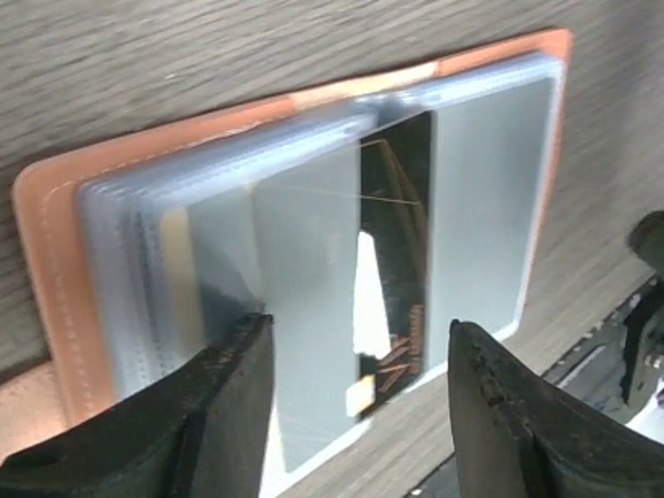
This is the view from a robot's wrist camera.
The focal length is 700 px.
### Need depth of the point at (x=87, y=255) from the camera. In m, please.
0.128

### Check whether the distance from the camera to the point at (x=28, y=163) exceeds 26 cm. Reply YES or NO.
NO

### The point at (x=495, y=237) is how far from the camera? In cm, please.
20.7

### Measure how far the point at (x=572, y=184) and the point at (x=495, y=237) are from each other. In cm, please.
5.9

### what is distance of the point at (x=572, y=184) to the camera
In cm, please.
24.7

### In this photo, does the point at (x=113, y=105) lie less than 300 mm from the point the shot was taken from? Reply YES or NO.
YES

